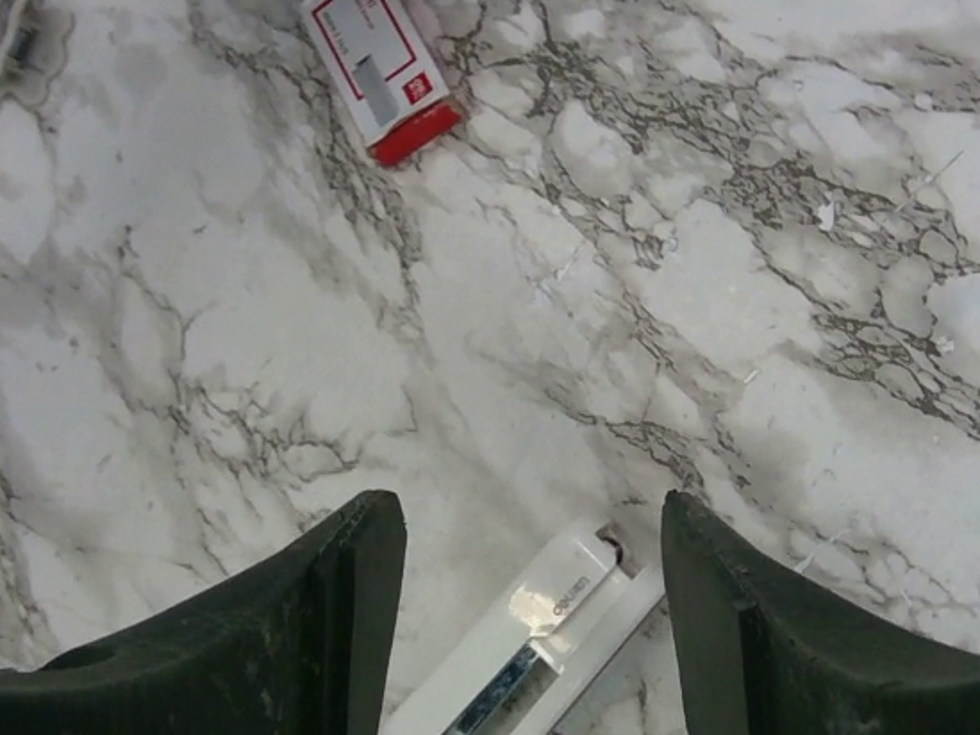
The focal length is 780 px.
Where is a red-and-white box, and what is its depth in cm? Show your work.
Pixel: (386, 74)
Edges: (338, 88), (422, 41)
Span in the image = √((422 - 338)² + (88 - 41)²) = 96 px
True span ≈ 3.5 cm
Distance from the camera = focal length · true span / span in the image = 780 · 3.5 / 96 = 28.4 cm
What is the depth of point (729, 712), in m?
0.088
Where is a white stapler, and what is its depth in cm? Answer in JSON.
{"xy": [559, 623], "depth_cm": 23.4}
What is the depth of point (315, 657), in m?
0.096
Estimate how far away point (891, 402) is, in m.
0.242
